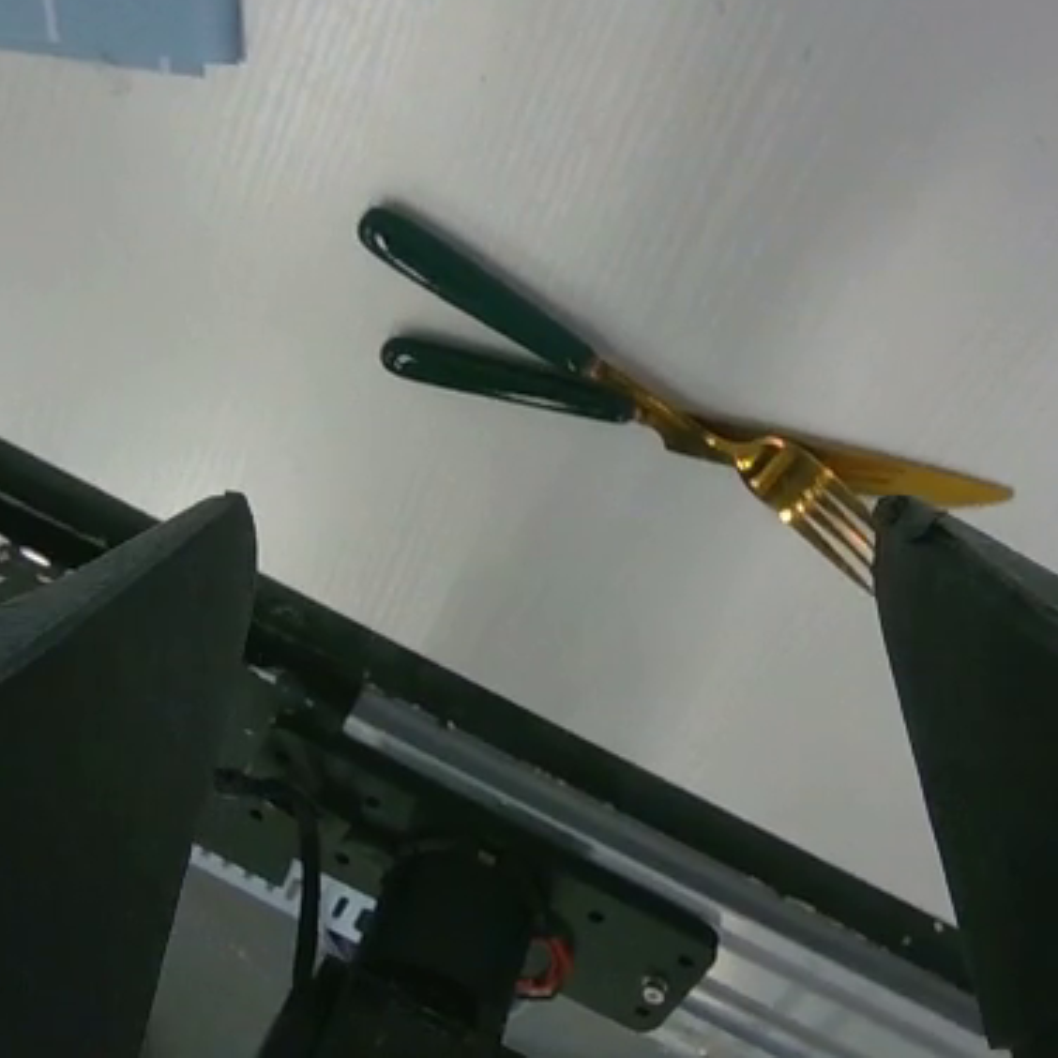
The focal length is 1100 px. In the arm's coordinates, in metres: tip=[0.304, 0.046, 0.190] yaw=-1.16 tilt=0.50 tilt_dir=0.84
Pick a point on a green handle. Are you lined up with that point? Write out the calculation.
Green handle: pixel (420, 254)
Going straight down, the gripper lands at: (704, 184)
Error right in the image ≈ -0.083 m
Error up in the image ≈ -0.025 m
Image right, in the arm's axes = (cos(yaw), sin(yaw)) = (cos(-1.16), sin(-1.16)) = (0.399, -0.917)
Image up, in the arm's axes = (-sin(yaw), cos(yaw)) = (0.917, 0.399)
Move = error right · image right + error up · image up = -0.083 · (0.399, -0.917) + (-0.025) · (0.917, 0.399) = (-0.056, 0.066) m
New position = tip + move = (0.304, 0.046) + (-0.056, 0.066) = (0.248, 0.112) m
Length of the move = √((-0.056)² + 0.066²) = 0.087 m
Lined up (within 0.02 m)? 0.087 ≥ 0.02, so no
